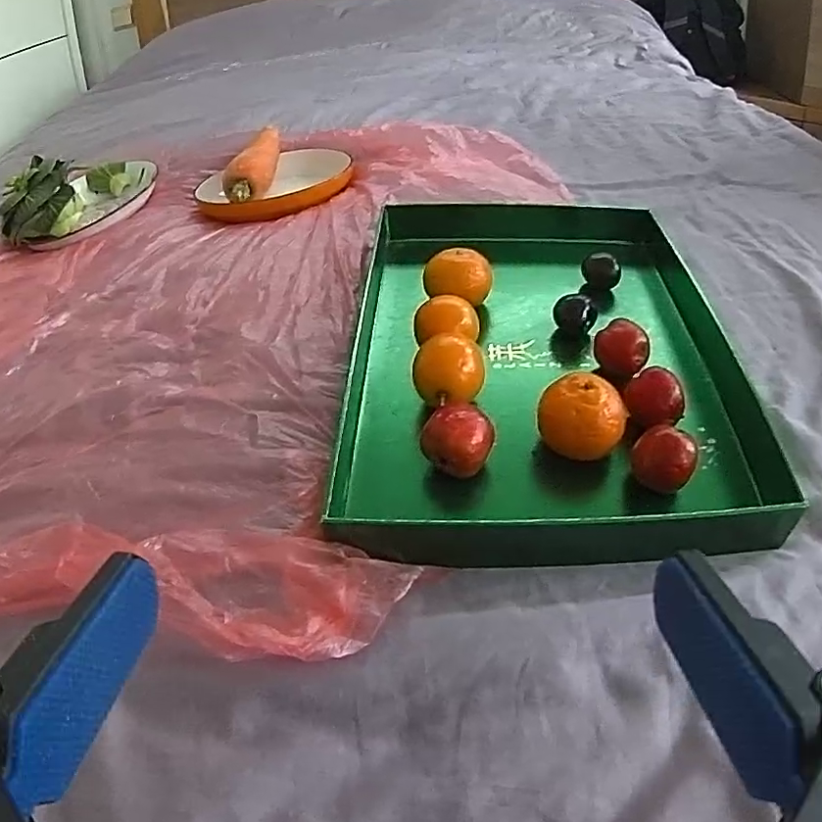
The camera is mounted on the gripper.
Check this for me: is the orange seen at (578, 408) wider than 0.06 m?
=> No
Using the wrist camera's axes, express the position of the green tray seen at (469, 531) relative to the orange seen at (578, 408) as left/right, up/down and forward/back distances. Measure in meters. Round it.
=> 0.06 left; 0.05 down; 0.04 back
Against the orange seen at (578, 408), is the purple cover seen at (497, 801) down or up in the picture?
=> down
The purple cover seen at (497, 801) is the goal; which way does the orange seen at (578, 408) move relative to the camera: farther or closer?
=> closer
